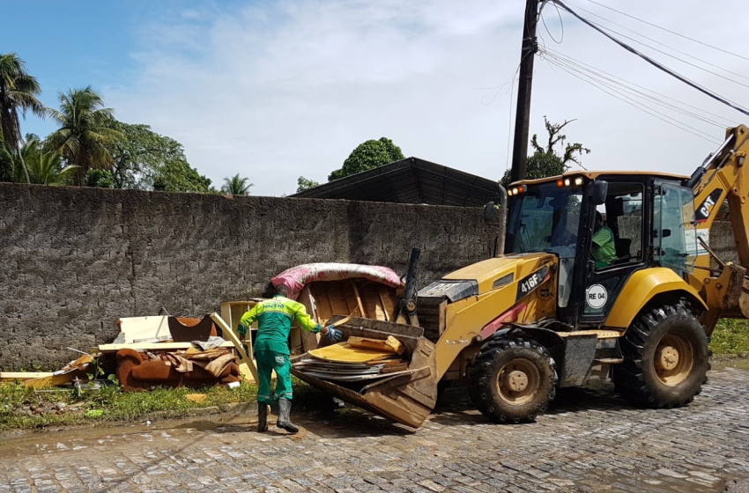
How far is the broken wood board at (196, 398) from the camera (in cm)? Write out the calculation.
Endpoints: (185, 396), (207, 397)
True size ≈ 26.6 cm
Size in pixels = sqrt((207 - 185)^2 + (397 - 396)^2) = 22 px
Focal length ≈ 660 px
Distance from the camera = focal length * true size / size in pixels = 660 * 26.6 / 22 = 798.0 cm
